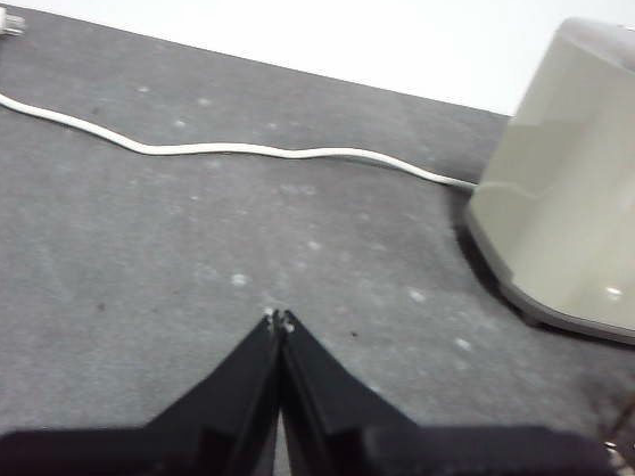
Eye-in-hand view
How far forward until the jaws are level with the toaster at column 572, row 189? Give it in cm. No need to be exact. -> 19
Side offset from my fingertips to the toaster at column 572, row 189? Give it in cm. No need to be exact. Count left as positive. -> -18
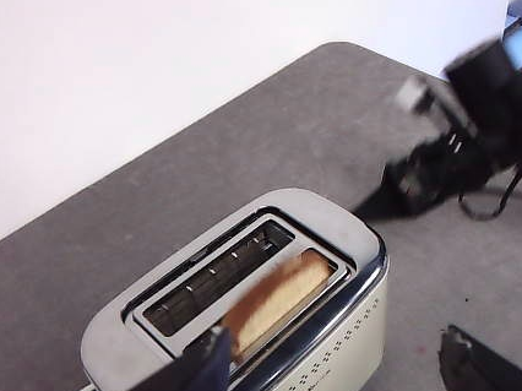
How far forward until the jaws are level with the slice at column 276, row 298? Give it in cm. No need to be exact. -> 27
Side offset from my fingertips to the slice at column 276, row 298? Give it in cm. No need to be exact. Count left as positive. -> 5
